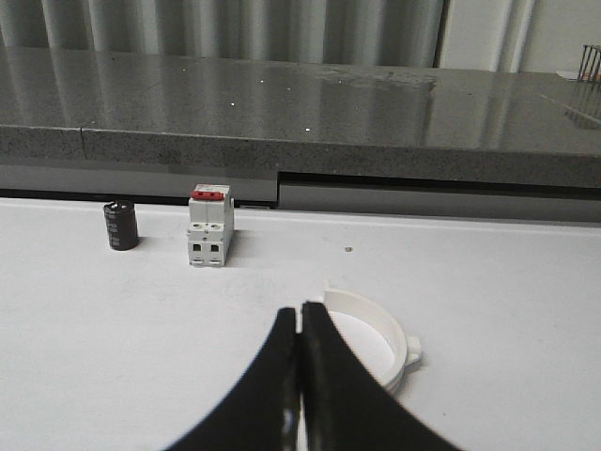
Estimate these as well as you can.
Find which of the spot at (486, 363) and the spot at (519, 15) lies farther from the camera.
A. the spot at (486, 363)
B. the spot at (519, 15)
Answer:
B. the spot at (519, 15)
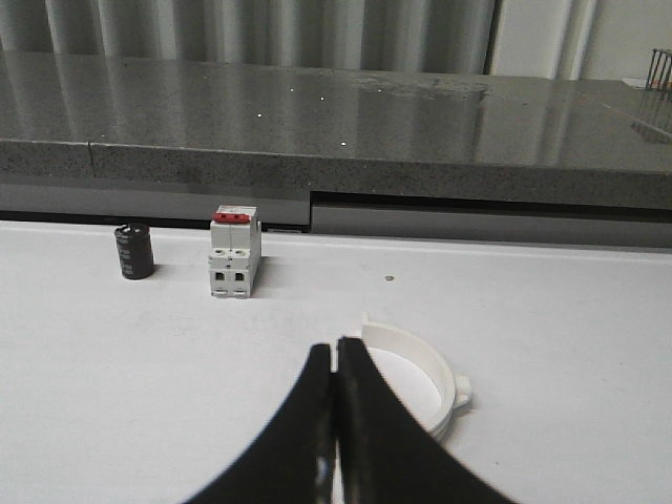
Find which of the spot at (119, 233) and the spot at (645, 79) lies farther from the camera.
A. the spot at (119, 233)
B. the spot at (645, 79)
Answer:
B. the spot at (645, 79)
